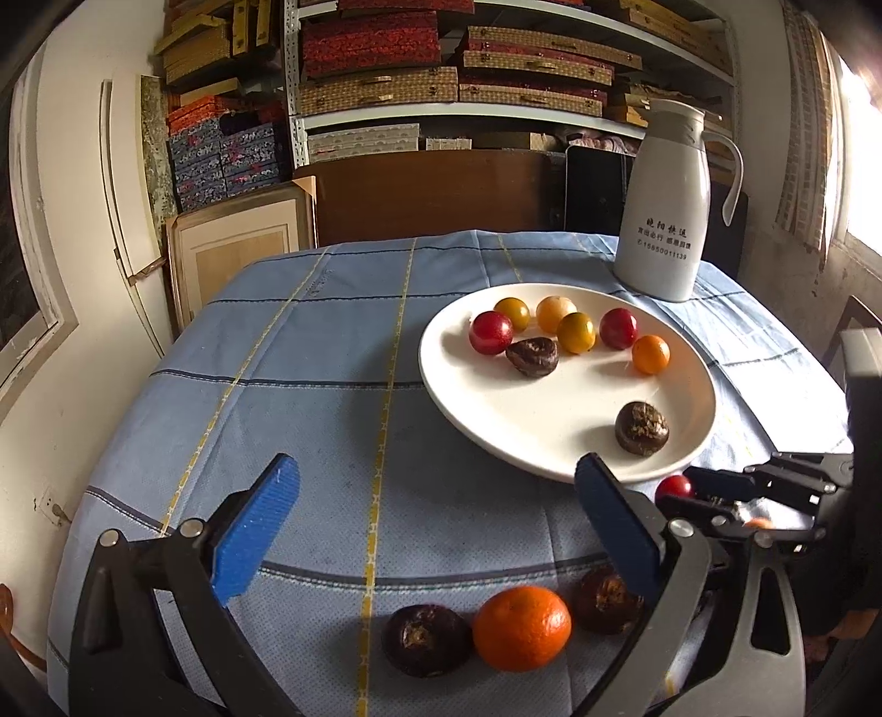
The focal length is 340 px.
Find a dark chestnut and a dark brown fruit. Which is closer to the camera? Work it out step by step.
Dark chestnut: at (534, 357), depth ≈ 26.9 cm
Dark brown fruit: at (427, 641), depth ≈ 11.6 cm
Compare the depths: 11.6 < 26.9
Answer: dark brown fruit
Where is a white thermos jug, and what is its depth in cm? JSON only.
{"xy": [662, 233], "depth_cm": 36.3}
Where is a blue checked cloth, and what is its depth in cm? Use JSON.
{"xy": [292, 347], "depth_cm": 33.6}
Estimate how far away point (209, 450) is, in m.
0.225
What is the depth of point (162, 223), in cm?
94.8
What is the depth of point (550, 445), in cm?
21.9
